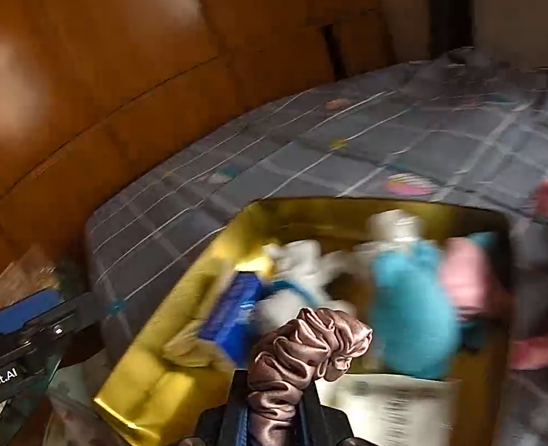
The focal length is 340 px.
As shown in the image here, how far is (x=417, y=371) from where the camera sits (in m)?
0.187

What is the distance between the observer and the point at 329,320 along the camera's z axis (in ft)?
0.353

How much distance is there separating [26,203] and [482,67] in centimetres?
119.0

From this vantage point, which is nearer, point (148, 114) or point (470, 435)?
point (470, 435)

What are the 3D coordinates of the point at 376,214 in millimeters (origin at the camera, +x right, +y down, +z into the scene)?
(90, -9, 290)

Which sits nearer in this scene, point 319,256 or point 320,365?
point 320,365

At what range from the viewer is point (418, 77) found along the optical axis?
2.371 ft

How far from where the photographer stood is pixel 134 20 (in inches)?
28.66

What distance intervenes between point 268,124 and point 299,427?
71.1 cm

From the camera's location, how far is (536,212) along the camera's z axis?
0.955 feet

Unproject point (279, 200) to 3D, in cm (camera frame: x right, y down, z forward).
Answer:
(0.6, -2.5, 37.6)

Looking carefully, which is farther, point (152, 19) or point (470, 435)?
point (152, 19)

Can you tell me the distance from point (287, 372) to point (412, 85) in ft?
2.529

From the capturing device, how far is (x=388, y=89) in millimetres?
702

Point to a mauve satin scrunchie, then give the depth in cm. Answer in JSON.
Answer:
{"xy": [308, 351], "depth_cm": 9.9}

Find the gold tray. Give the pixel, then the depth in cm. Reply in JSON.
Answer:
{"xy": [147, 390], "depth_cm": 26.4}

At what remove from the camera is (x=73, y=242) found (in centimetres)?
80.3

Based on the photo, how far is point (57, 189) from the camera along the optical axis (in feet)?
2.448

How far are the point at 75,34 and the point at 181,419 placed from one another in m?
0.873

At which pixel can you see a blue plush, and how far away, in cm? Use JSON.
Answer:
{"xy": [413, 312], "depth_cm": 18.8}
